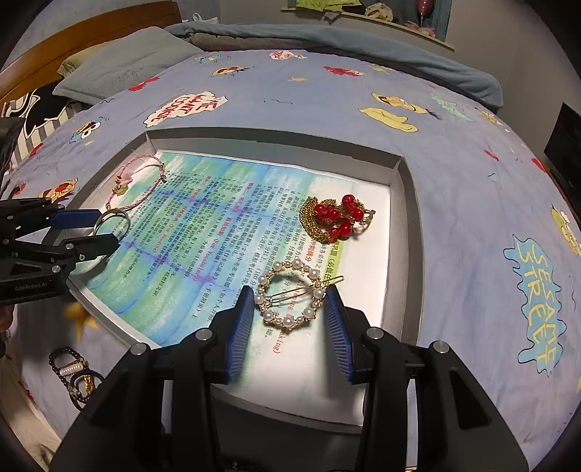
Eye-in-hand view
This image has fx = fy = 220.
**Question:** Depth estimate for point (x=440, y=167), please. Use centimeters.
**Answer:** 21.6

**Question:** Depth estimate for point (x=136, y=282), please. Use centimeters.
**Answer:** 13.0

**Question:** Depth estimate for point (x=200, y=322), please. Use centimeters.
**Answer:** 11.6

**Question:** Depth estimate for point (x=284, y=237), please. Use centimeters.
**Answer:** 15.2

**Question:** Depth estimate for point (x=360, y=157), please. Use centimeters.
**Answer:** 17.6

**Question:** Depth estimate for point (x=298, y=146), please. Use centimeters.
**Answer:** 18.7

